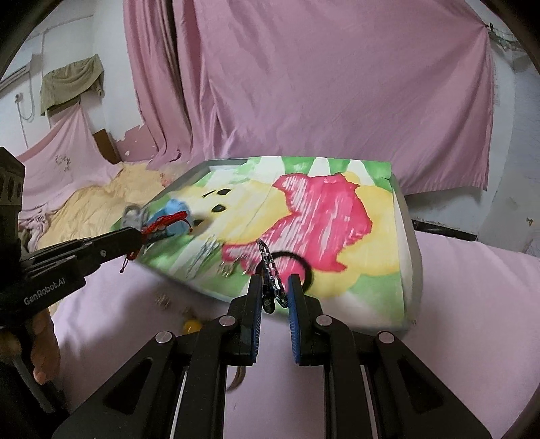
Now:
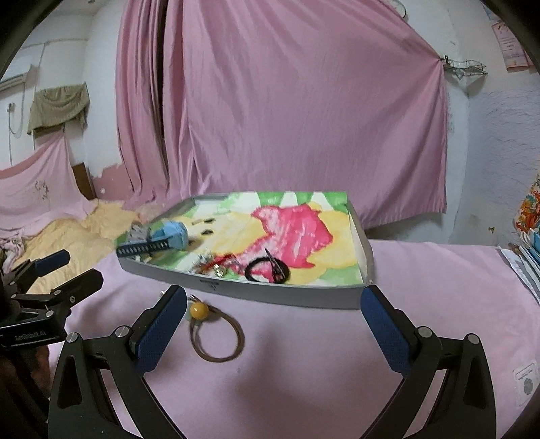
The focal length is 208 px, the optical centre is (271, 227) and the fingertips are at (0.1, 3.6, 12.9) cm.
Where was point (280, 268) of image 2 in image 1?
[302, 269]
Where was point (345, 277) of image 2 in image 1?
[381, 292]
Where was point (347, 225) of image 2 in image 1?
[390, 207]
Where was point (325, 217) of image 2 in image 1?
[364, 193]
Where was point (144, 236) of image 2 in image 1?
[139, 224]
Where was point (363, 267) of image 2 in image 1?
[408, 280]
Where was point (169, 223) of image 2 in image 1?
[170, 202]
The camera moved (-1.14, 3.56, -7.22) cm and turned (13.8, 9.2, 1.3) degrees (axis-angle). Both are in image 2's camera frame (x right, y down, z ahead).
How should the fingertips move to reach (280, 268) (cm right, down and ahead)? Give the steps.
Match in image 1: (302, 269)
Lens distortion: small
With the camera's turn undone = (302, 269) rotated by (-13.8, -9.2, -1.3) degrees = (271, 324)
Disparity in y = 324 − 268 = 56 px
Pixels from centre = 324 − 227 = 97 px
Depth = (focal length × move down − pixels from centre × move ahead) / disparity = (208 × 3.56 − 97 × (-7.22)) / 56 = (740.48 − (-700.34)) / 56 = 1440.82 / 56 = 25.7 cm
Right of the camera = (x − centre x) × depth / focal length = (280 − 271) × 25.7 / 208 = 1.1 cm
Down from the camera = (y − centre y) × depth / focal length = (268 − 227) × 25.7 / 208 = 5.1 cm
Offset = (right, down, depth) − fingertips = (1.1, 5.1, 25.7) − (0.1, 3.6, 12.9) = (1.0, 1.5, 12.8) cm
Would closing now pinch that exact spot? no
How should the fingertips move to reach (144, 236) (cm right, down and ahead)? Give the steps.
Match in image 1: (139, 224)
Lens distortion: significant, but it mostly cancels in the depth
With the camera's turn undone = (139, 224) rotated by (-13.8, -9.2, -1.3) degrees = (82, 282)
Disparity in x = 82 − 144 = -62 px
Pixels from centre = 82 − 271 = -189 px
Depth = (focal length × move right − pixels from centre × move ahead) / disparity = (208 × (-1.14) − (-189) × (-7.22)) / (-62) = (-237.12 − 1364.58) / (-62) = -1601.7 / (-62) = 25.8 cm
Right of the camera ≈ -18.3 cm
Down from the camera ≈ 1.2 cm
Offset = (right, down, depth) − fingertips = (-18.3, 1.2, 25.8) − (0.1, 3.6, 12.9) = (-18.4, -2.4, 12.9) cm
Would closing now pinch that exact spot? no
